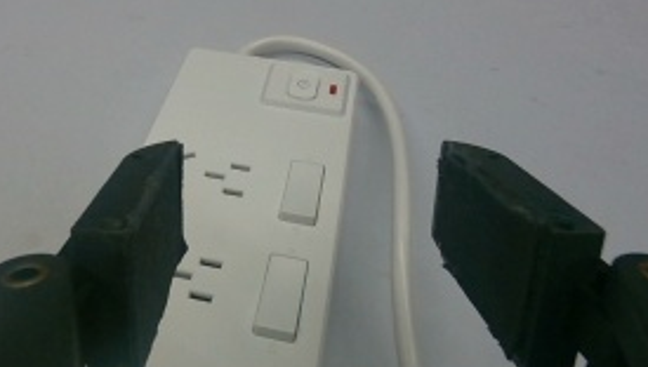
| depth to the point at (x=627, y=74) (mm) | 305 |
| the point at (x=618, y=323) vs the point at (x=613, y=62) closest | point at (x=618, y=323) |
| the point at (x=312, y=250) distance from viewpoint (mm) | 185 |
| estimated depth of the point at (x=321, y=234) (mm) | 189 |
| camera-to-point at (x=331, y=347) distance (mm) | 192 |
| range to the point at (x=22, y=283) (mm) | 62 |
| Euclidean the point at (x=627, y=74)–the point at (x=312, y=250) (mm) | 228 |
